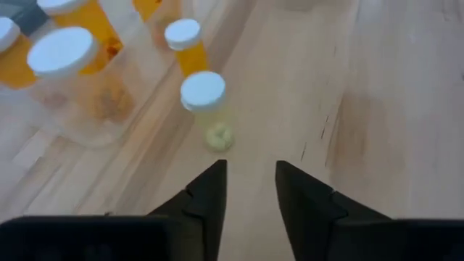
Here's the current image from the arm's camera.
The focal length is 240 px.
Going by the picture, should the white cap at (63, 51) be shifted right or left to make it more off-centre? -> left
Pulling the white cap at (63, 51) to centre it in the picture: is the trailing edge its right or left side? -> left
